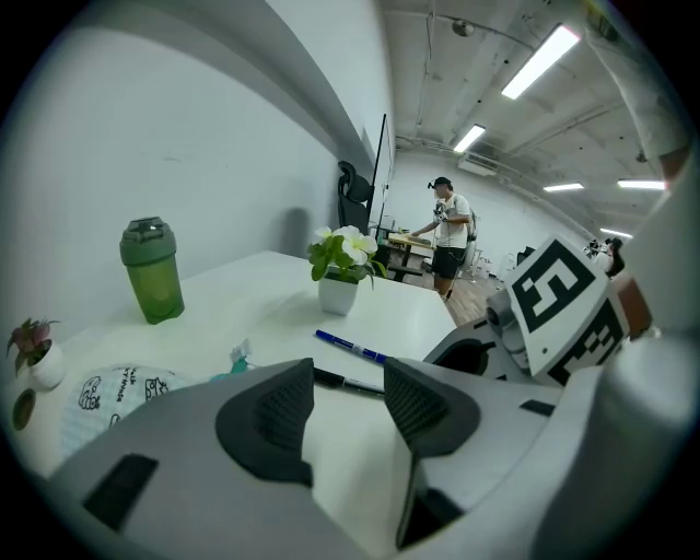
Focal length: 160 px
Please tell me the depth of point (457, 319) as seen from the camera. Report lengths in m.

roughly 1.729 metres

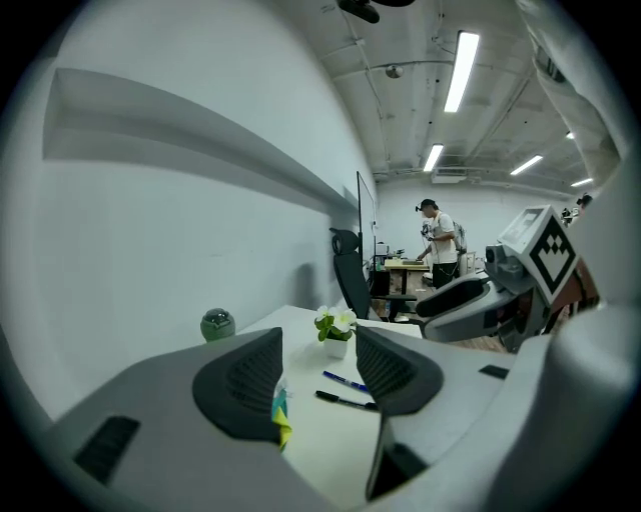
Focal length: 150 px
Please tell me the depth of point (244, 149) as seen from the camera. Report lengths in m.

roughly 0.519 metres

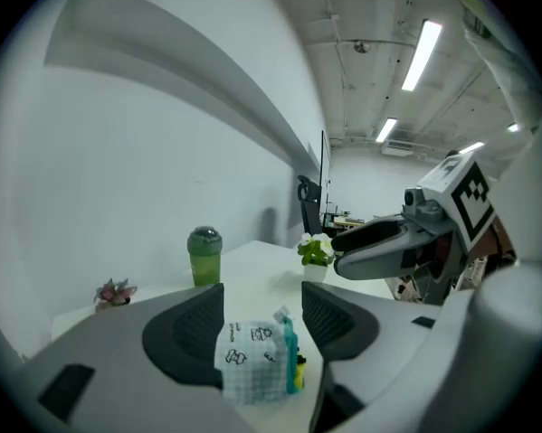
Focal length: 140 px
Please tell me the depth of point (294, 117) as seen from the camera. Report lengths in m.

roughly 0.877 metres

